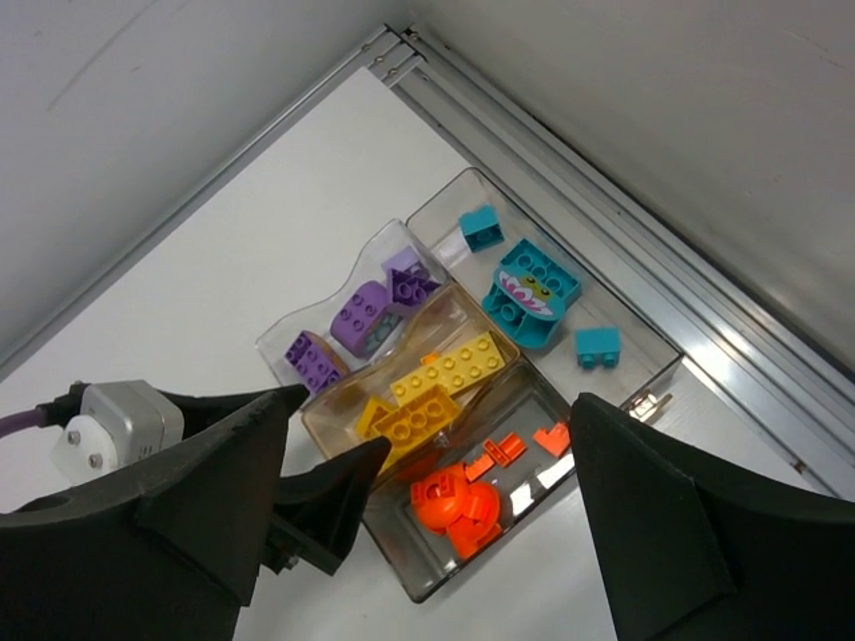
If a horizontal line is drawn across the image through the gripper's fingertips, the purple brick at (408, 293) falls above it.
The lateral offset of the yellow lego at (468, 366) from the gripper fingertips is 3.1 centimetres right.
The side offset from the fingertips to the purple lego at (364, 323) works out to 5.4 centimetres left.
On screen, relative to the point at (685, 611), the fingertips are higher.
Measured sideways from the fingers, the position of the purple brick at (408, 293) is 1.7 centimetres left.
